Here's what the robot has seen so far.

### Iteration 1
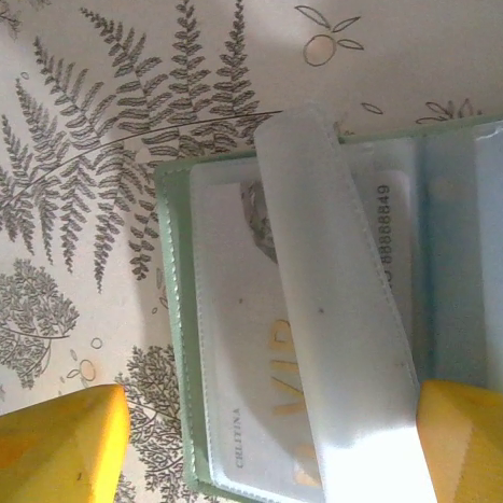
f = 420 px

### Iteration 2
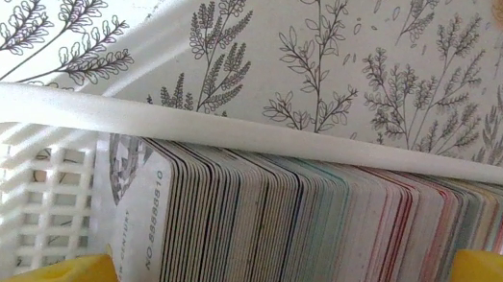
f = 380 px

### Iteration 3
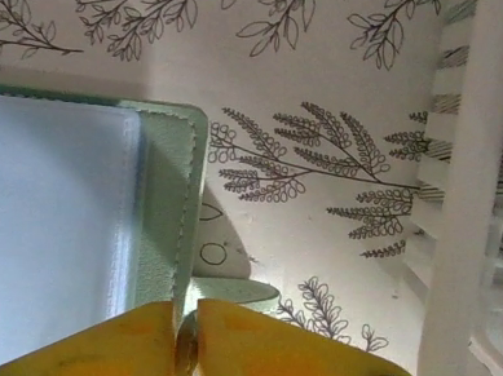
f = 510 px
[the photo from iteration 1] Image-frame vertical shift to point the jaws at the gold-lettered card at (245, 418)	down
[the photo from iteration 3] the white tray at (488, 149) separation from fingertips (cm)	6.0
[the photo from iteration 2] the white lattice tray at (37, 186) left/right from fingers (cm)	7.9 to the left
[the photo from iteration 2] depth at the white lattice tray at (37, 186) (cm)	11.9
